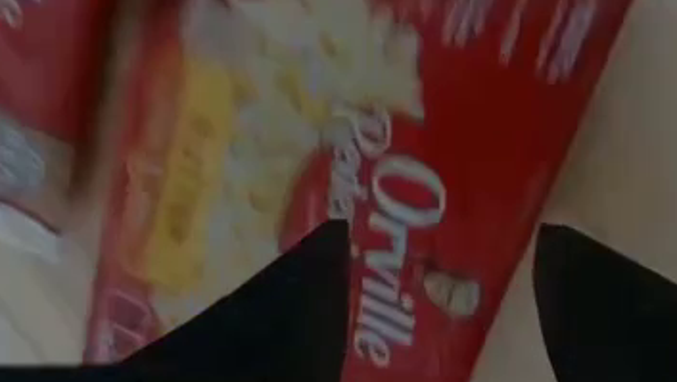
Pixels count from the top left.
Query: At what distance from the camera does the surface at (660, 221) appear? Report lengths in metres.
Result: 0.138 metres
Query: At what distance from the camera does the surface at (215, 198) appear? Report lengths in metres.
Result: 0.150 metres
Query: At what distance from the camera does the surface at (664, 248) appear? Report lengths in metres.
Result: 0.140 metres
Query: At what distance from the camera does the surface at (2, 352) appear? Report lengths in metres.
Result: 0.218 metres
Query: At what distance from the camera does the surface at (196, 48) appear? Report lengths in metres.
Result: 0.141 metres
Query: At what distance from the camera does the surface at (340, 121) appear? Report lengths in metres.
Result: 0.133 metres
